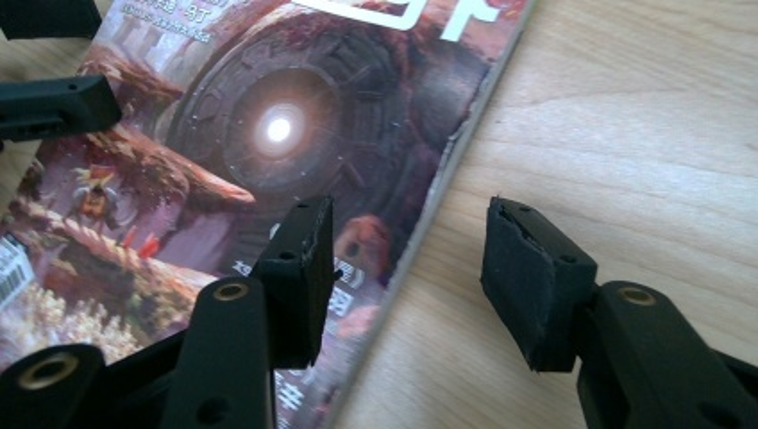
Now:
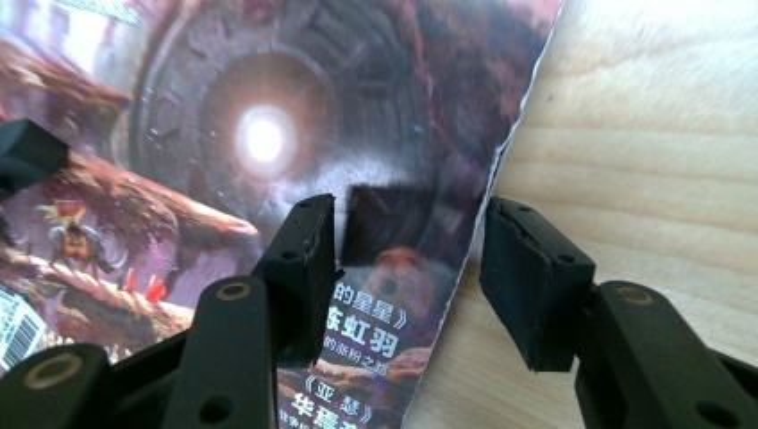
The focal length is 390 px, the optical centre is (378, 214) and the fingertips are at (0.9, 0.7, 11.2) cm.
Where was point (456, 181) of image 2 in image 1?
[419, 163]
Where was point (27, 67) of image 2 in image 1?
[114, 65]
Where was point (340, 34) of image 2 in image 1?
[352, 60]
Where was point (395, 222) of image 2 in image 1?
[367, 194]
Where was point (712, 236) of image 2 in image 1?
[618, 235]
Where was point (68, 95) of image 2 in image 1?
[137, 87]
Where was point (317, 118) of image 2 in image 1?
[322, 114]
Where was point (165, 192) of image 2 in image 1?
[187, 163]
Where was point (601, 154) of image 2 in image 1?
[534, 164]
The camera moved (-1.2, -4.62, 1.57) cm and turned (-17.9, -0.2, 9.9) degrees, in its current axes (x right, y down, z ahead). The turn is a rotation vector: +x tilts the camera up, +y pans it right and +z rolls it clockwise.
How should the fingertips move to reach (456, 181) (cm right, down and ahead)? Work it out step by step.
In image 1: (419, 163)
Lens distortion: small
With the camera's turn undone = (419, 163) rotated by (17.9, 0.2, -9.9) degrees = (403, 22)
Disparity in y = 22 - 181 = -159 px
Pixels from centre = 22 - 214 = -192 px
Depth = (focal length · move down - pixels from centre · move ahead) / disparity = (390 · (-4.62) - (-192) · 1.57) / (-159) = (-1801.8 - (-301.44)) / (-159) = -1500.36 / (-159) = 9.4 cm
Right of the camera = (x - centre x) · depth / focal length = (456 - 378) · 9.4 / 390 = 1.9 cm
Down from the camera = (y - centre y) · depth / focal length = (181 - 214) · 9.4 / 390 = -0.8 cm
Offset = (right, down, depth) - fingertips = (1.9, -0.8, 9.4) - (0.9, 0.7, 11.2) = (1.0, -1.5, -1.8) cm
Would the fingertips close on that exact spot? no
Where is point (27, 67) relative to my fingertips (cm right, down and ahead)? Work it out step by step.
In image 1: (114, 65)
Lens distortion: small
With the camera's turn undone = (114, 65) rotated by (17.9, 0.2, -9.9) degrees = (34, -37)
Disparity in y = -37 - 67 = -104 px
Pixels from centre = -37 - 214 = -251 px
Depth = (focal length · move down - pixels from centre · move ahead) / disparity = (390 · (-4.62) - (-251) · 1.57) / (-104) = (-1801.8 - (-394.07)) / (-104) = -1407.73 / (-104) = 13.5 cm
Right of the camera = (x - centre x) · depth / focal length = (27 - 378) · 13.5 / 390 = -12.2 cm
Down from the camera = (y - centre y) · depth / focal length = (67 - 214) · 13.5 / 390 = -5.1 cm
Offset = (right, down, depth) - fingertips = (-12.2, -5.1, 13.5) - (0.9, 0.7, 11.2) = (-13.1, -5.8, 2.3) cm
Would the fingertips close on that exact spot? no
